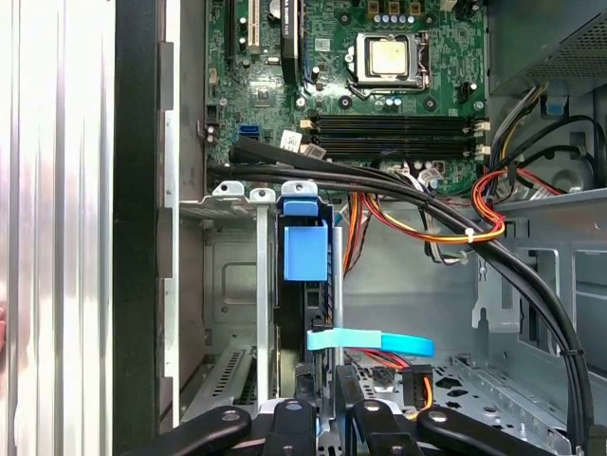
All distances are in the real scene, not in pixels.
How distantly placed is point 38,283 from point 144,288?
237mm

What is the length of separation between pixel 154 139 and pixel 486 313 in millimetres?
257

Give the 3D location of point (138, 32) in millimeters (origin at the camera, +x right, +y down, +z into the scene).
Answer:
(-73, -88, 164)

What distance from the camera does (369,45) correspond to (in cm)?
32.2

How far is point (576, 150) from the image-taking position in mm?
335

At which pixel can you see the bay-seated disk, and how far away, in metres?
(305, 248), 0.180 metres

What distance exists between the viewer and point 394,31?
32.5 cm

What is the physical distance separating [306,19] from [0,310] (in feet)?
1.214

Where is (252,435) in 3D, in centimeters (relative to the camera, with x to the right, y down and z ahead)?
(-1.4, 5.6, 10.3)

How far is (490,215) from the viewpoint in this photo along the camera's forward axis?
27.7 cm

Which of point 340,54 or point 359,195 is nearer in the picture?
point 359,195

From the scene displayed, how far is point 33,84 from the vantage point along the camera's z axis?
33.2cm

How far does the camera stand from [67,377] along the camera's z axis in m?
0.328

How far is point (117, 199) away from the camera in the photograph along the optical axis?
0.530ft

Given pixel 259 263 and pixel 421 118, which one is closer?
pixel 259 263

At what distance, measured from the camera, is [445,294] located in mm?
341

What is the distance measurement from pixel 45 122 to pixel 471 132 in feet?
1.229
